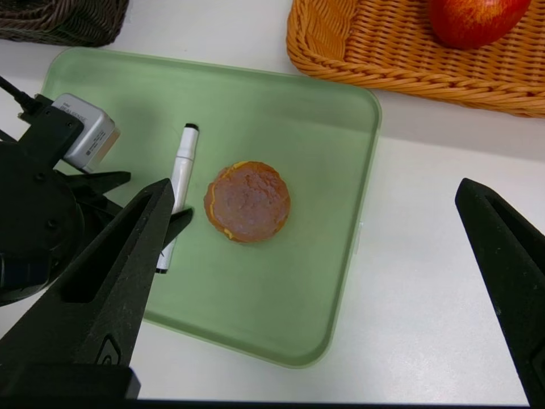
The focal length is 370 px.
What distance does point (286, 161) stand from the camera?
36.7 centimetres

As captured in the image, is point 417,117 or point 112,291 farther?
point 417,117

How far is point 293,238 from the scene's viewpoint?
352mm

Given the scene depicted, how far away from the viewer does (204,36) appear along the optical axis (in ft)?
1.359

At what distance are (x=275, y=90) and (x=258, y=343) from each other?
0.828 feet

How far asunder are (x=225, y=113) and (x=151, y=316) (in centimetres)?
22.0

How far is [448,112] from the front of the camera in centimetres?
34.5

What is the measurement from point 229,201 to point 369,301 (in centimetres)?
15.3

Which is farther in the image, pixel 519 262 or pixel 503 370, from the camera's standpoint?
pixel 503 370

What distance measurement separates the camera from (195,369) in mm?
350

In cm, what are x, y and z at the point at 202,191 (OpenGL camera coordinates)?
(-7.1, 1.3, -38.0)

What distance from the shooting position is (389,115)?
35.7cm

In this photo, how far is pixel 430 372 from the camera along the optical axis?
0.308 metres

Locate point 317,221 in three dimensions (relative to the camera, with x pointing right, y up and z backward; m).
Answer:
(0.042, -0.016, -0.350)

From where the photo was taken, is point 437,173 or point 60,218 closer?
point 60,218

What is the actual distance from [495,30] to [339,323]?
0.907 feet

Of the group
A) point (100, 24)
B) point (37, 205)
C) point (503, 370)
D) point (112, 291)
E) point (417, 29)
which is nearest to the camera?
point (112, 291)

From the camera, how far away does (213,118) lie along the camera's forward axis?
39.3 cm

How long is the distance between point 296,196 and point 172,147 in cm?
14.5

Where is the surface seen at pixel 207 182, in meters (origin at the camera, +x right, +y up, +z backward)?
(-0.067, 0.023, -0.381)

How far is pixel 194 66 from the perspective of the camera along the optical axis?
40.5 cm

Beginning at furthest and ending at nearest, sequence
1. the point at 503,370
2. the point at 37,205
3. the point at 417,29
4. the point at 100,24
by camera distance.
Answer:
1. the point at 100,24
2. the point at 417,29
3. the point at 503,370
4. the point at 37,205

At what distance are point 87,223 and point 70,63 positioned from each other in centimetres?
27.3
